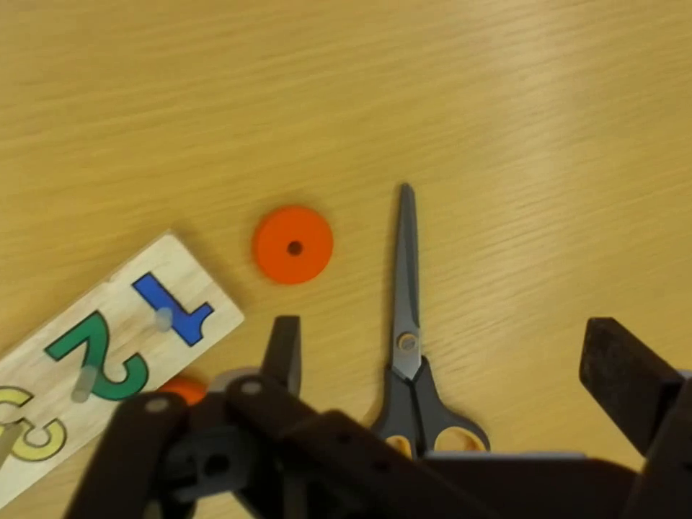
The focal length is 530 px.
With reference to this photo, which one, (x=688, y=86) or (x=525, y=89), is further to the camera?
(x=688, y=86)

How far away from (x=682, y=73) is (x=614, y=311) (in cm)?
13.4

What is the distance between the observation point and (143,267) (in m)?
0.230

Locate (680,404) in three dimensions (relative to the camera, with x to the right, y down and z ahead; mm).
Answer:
(67, 29, 105)

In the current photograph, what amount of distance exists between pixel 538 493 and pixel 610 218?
0.243 m

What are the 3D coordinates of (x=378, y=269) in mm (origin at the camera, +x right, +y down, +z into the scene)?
(16, 5, 267)

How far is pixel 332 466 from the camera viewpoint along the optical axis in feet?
0.276

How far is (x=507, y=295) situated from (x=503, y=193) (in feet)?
0.190

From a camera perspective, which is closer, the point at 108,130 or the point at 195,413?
the point at 195,413

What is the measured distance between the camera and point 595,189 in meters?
0.284

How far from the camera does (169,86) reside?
0.217 metres

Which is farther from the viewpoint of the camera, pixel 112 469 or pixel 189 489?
pixel 189 489

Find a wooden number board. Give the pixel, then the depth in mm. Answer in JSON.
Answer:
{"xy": [96, 360], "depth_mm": 236}

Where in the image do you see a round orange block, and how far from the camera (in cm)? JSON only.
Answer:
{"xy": [293, 244], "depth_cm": 24.6}

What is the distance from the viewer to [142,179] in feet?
0.740

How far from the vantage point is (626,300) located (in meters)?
0.313

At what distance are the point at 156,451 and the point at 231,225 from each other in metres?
0.157

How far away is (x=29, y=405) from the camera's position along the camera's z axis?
0.770 feet

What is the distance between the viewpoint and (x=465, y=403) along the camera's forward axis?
0.307 metres
